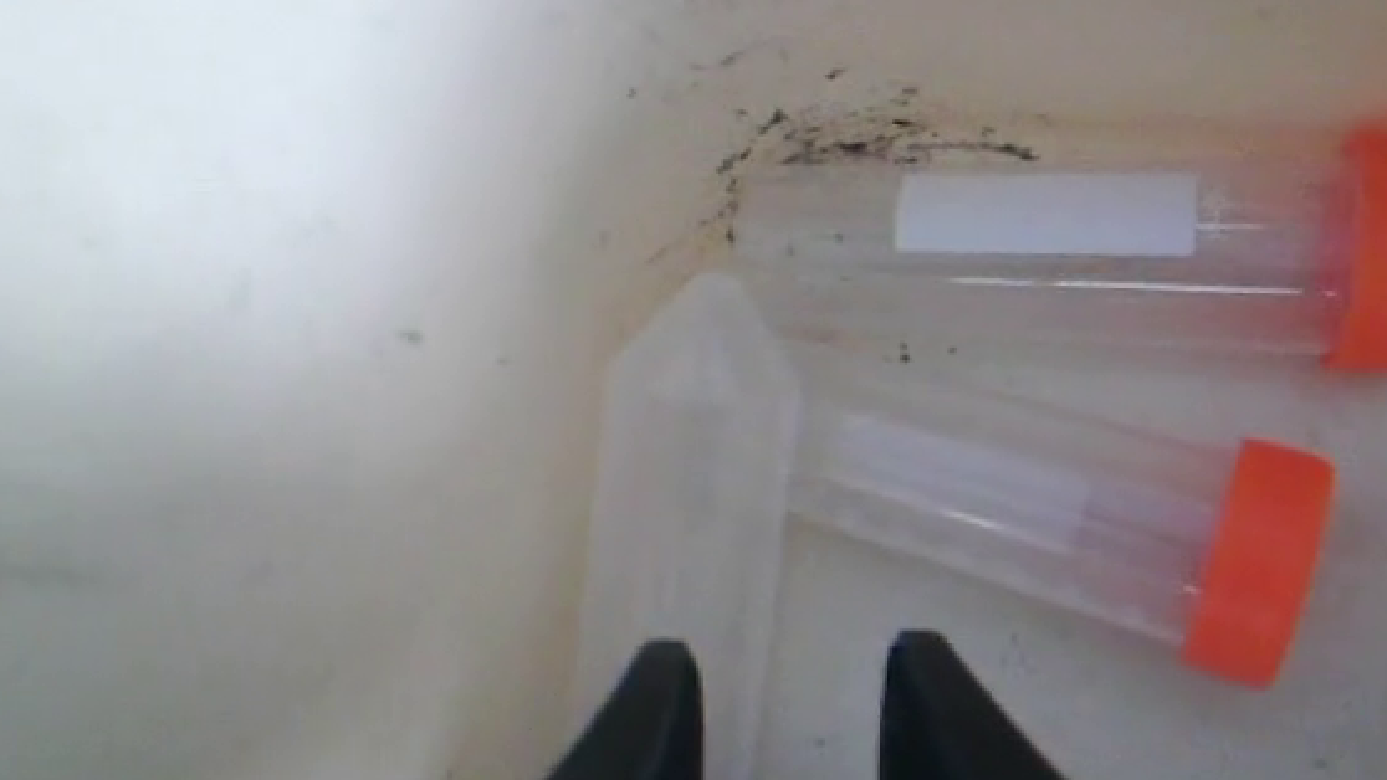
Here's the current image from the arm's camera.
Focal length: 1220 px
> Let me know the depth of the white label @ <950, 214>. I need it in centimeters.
Approx. 20.2 centimeters
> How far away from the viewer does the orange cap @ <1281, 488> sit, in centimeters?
Approx. 17.7 centimeters
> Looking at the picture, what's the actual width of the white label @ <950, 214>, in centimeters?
Approx. 1.3 centimeters
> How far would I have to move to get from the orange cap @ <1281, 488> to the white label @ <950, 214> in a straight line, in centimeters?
Approx. 6.7 centimeters
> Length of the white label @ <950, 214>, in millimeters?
Approx. 48 millimeters
